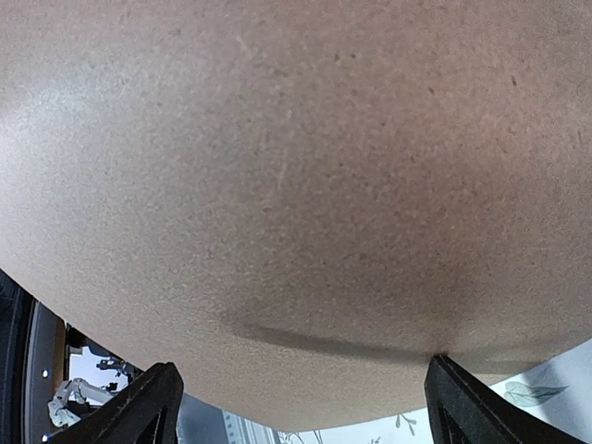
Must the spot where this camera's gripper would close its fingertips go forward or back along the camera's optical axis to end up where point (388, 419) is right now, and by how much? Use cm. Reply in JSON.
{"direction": "forward", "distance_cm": 4.8}

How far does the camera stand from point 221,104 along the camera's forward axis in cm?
5.0

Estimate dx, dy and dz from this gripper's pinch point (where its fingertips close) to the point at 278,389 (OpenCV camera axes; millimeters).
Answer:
(-10, 29, 43)

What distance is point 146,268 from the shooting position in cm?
8.9

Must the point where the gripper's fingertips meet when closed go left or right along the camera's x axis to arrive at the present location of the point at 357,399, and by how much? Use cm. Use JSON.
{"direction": "right", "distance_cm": 2.6}

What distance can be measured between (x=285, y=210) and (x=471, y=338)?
69 millimetres

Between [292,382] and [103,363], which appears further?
[103,363]

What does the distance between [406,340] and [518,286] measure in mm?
38

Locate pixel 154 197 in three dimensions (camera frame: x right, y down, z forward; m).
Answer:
(-0.033, -0.005, 0.068)

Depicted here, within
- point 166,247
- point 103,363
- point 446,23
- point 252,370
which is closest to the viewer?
point 446,23

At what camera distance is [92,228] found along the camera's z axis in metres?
0.083

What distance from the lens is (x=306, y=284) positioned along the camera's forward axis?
0.079m

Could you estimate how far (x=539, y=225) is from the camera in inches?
2.02

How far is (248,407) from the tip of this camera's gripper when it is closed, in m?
0.107

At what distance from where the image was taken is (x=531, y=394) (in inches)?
3.31

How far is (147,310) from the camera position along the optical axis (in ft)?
0.352

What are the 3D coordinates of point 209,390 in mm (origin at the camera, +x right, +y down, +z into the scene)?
(-52, 100, 162)

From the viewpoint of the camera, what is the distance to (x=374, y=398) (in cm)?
12.4

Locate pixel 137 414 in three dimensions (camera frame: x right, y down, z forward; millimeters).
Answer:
(-44, 53, 67)

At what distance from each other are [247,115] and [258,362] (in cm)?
10.1

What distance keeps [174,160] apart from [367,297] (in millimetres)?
56

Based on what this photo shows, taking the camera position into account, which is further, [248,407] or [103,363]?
[103,363]

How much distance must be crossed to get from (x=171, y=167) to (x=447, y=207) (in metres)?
0.055

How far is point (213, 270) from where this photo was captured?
0.270ft

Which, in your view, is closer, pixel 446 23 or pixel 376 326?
pixel 446 23

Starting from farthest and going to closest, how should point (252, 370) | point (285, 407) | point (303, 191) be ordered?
point (285, 407)
point (252, 370)
point (303, 191)

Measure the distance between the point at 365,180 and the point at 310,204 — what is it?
1.2cm
